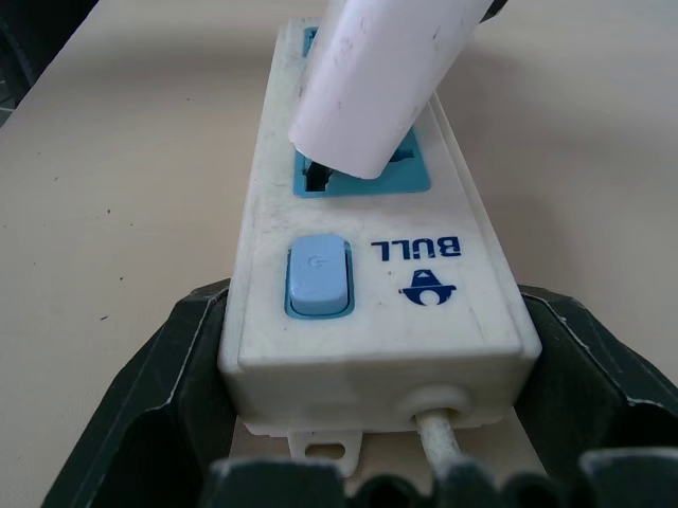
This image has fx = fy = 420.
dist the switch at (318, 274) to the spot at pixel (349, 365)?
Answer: 17 millimeters.
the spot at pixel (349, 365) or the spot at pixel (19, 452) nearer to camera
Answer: The spot at pixel (349, 365).
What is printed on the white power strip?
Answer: It has dark blue lettering and a logo that looks like a face wearing a hat.
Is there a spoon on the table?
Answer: No, there is no spoon in view.
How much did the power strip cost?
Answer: Can't tell from the photo.
